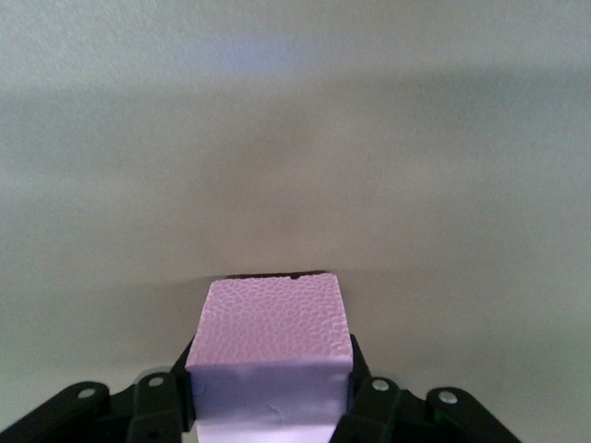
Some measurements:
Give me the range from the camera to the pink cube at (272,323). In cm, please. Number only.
13.4

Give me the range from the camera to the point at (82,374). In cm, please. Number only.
20.1

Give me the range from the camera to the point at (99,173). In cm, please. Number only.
15.0

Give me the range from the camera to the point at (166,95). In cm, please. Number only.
13.6

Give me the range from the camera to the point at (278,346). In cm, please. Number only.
12.3

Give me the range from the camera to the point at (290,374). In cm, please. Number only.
11.8

